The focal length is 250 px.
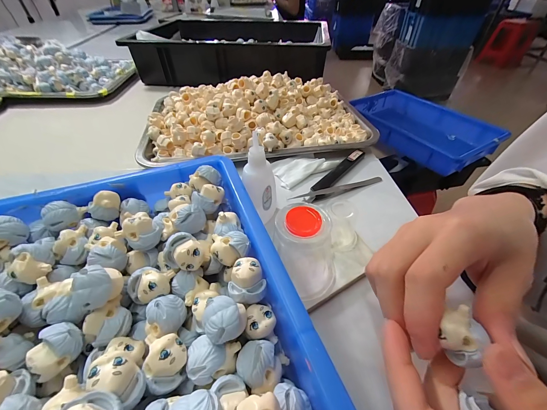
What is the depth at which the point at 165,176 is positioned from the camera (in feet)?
0.772

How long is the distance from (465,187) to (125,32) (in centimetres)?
145.7

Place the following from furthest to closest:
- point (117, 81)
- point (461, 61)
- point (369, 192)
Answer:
1. point (461, 61)
2. point (117, 81)
3. point (369, 192)

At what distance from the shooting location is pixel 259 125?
35.8cm

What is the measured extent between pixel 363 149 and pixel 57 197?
353 millimetres

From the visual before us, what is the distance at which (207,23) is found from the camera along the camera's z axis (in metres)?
0.703

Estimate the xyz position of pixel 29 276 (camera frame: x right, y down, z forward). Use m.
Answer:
(-0.160, 0.047, 0.162)

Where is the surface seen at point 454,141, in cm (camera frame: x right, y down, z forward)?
(51.3, -18.0, 69.9)

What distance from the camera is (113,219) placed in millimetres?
216

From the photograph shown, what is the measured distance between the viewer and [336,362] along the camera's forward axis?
0.167m

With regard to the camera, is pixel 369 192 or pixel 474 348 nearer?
pixel 474 348

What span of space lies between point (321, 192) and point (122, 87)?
1.730ft

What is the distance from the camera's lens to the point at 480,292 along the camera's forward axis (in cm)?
13.9

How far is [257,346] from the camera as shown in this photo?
138 mm

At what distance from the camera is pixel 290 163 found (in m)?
0.335

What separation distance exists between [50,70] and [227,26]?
0.469 m

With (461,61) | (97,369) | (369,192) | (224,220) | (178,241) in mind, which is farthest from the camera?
(461,61)

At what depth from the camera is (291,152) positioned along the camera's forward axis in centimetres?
33.8

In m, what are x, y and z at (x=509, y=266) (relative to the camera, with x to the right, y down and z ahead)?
(0.133, 0.035, 0.140)

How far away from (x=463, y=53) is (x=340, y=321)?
9.168 ft

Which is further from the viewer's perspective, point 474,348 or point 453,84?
point 453,84

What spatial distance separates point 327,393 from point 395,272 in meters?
0.073

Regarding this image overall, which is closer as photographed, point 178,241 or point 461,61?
point 178,241
